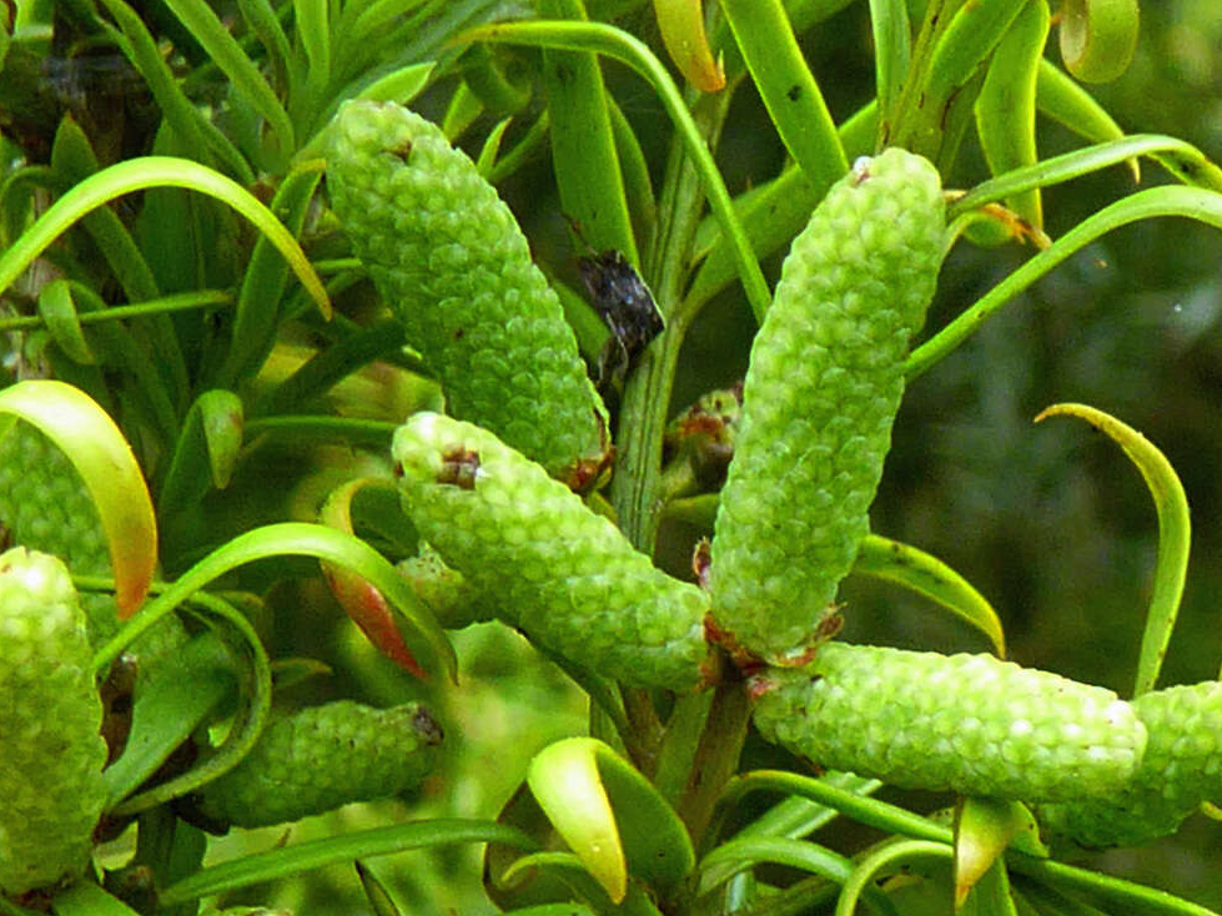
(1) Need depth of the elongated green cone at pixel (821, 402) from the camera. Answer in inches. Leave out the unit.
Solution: 5.3
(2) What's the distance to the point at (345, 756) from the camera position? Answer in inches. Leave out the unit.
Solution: 6.0
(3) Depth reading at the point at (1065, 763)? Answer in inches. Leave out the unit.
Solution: 5.4
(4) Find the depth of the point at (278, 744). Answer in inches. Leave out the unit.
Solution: 6.0
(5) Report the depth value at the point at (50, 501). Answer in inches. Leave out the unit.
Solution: 5.9
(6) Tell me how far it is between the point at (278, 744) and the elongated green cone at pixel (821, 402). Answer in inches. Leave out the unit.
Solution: 1.3
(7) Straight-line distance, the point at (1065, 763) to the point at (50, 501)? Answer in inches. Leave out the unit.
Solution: 1.9
